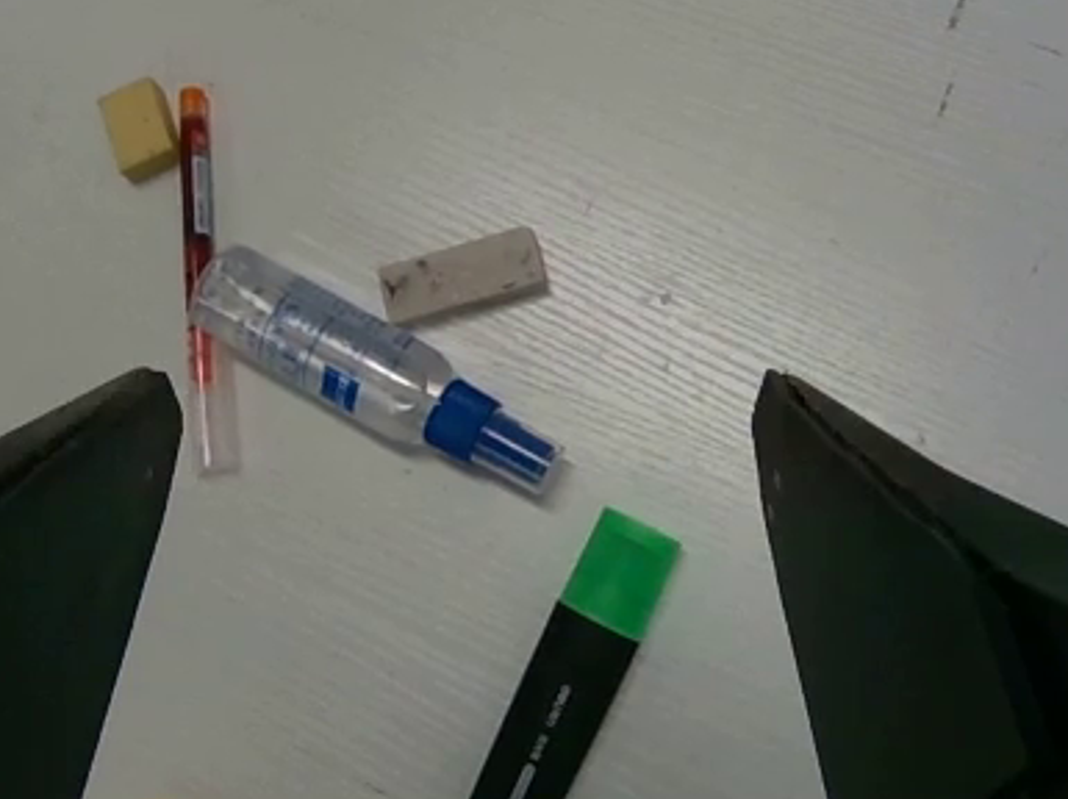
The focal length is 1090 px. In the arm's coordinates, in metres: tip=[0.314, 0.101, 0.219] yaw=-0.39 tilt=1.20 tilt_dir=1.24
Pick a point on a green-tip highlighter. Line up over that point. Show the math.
Green-tip highlighter: pixel (606, 608)
Where the gripper would land: (594, 524)
Gap right in the picture ≈ 0.003 m
Gap up in the picture ≈ -0.025 m
Picture right, in the arm's axes = (cos(yaw), sin(yaw)) = (cos(-0.39), sin(-0.39)) = (0.925, -0.380)
Picture up, in the arm's axes = (-sin(yaw), cos(yaw)) = (0.380, 0.925)
Move = gap right × picture right + gap up × picture up = 0.003 × (0.925, -0.380) + (-0.025) × (0.380, 0.925) = (-0.007, -0.024) m
New position = tip + move = (0.314, 0.101) + (-0.007, -0.024) = (0.307, 0.077) m
Distance to move = √((-0.007)² + (-0.024)²) = 0.025 m
Lined up before the move (within 0.02 m)? 0.025 ≥ 0.02, so no
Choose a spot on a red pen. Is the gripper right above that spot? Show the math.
Red pen: pixel (212, 384)
Where the gripper would land: (594, 524)
Gap right in the picture ≈ -0.131 m
Gap up in the picture ≈ 0.048 m
Picture right, in the arm's axes = (cos(yaw), sin(yaw)) = (cos(-0.39), sin(-0.39)) = (0.925, -0.380)
Picture up, in the arm's axes = (-sin(yaw), cos(yaw)) = (0.380, 0.925)
Move = gap right × picture right + gap up × picture up = -0.131 × (0.925, -0.380) + 0.048 × (0.380, 0.925) = (-0.103, 0.094) m
New position = tip + move = (0.314, 0.101) + (-0.103, 0.094) = (0.211, 0.195) m
Distance to move = √((-0.103)² + 0.094²) = 0.139 m
Lined up (within 0.02 m)? 0.139 ≥ 0.02, so no
